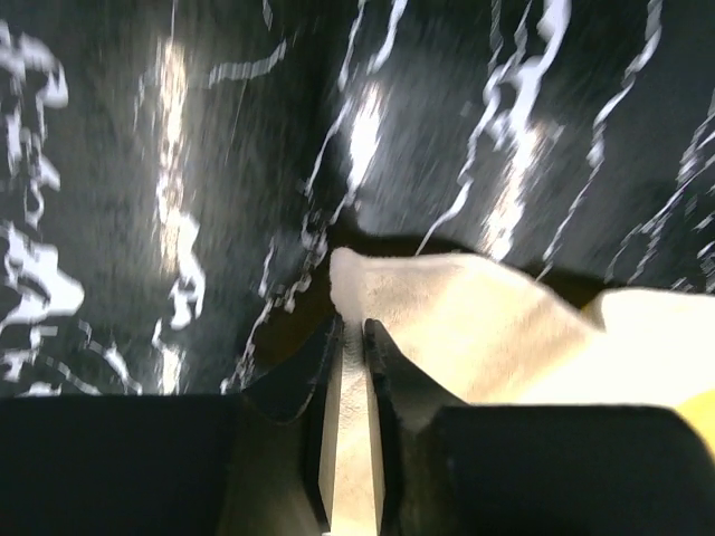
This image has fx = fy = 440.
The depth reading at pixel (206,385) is 0.206 meters.
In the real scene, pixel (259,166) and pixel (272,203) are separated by 0.015 meters, point to point.
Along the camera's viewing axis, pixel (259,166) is 0.154 meters out.
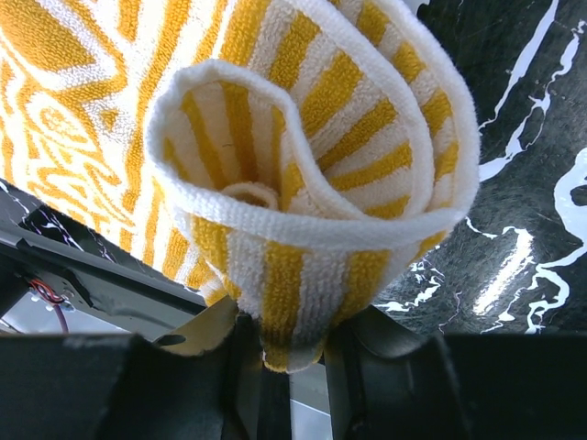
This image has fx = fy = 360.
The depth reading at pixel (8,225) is 0.351 meters.
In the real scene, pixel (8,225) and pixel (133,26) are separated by 0.336 meters, point to point.
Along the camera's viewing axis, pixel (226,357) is 0.064 meters out.
